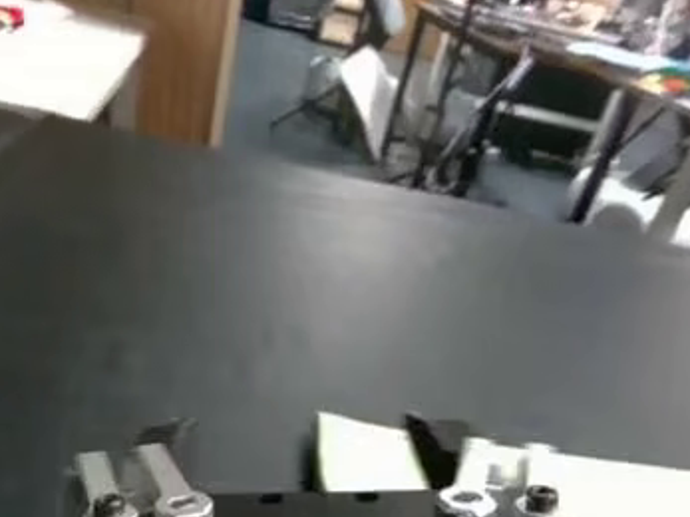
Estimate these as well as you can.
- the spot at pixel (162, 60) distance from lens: 115 centimetres
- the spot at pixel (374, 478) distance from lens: 28 centimetres
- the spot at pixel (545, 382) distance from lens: 39 centimetres
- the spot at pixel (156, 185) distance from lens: 48 centimetres
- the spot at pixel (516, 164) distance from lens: 392 centimetres
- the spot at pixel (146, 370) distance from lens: 30 centimetres
